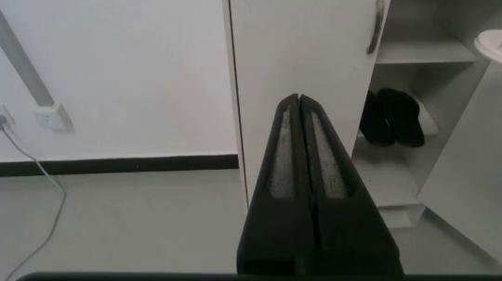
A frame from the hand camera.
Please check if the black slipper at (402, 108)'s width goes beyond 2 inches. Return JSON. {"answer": true}
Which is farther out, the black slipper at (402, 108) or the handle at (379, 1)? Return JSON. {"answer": "black slipper"}
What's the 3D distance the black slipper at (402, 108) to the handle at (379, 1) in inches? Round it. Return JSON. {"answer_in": 17}
